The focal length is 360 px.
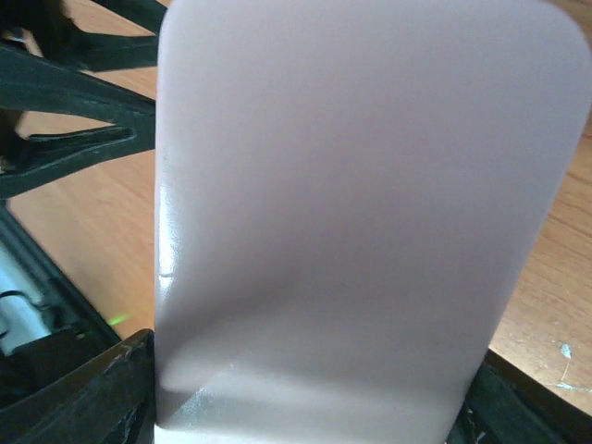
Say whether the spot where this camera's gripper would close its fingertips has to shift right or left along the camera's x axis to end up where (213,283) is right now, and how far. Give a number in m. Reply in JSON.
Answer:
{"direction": "left", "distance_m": 0.018}

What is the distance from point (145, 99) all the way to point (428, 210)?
104 millimetres

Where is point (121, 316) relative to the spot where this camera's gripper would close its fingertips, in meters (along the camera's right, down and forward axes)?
(-0.179, 0.066, 0.272)

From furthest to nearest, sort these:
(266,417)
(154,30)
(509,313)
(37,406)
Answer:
(509,313)
(154,30)
(266,417)
(37,406)

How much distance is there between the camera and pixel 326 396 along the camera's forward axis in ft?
0.257

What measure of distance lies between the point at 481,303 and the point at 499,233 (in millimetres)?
14

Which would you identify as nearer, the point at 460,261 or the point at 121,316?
the point at 460,261

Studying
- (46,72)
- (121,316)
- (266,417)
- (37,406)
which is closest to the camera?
(37,406)

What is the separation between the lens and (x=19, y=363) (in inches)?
13.23

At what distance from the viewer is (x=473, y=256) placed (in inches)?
2.61

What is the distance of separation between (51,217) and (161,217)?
1.445 feet

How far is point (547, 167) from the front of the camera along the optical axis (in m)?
0.060

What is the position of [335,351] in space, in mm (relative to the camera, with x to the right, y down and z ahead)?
(8, 27, 75)

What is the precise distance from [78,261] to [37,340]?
0.088 metres

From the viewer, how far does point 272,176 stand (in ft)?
0.211

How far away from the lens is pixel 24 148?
0.136 meters

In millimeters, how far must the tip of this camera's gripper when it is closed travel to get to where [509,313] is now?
131

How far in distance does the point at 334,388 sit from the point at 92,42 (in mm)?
179

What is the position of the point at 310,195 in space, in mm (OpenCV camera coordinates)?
(3, -4, 65)

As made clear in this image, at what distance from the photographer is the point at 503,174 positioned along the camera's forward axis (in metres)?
0.061

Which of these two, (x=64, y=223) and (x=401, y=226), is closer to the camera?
(x=401, y=226)

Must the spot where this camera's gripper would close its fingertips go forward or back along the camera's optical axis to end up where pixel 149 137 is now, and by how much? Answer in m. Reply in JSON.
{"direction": "forward", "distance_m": 0.037}

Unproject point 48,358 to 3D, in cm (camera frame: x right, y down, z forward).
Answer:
(-24.1, 13.5, 34.9)

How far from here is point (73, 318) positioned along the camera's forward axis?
0.401 metres

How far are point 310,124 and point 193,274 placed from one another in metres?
0.036

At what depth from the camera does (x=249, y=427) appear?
0.082m
